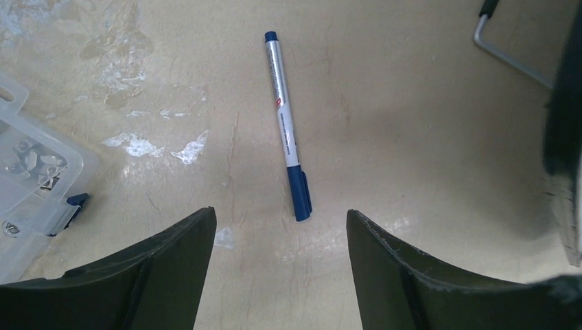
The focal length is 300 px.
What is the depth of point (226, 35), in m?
0.218
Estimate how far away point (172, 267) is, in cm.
9.6
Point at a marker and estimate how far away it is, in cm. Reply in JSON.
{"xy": [298, 179], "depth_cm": 22.3}
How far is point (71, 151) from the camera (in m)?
0.177
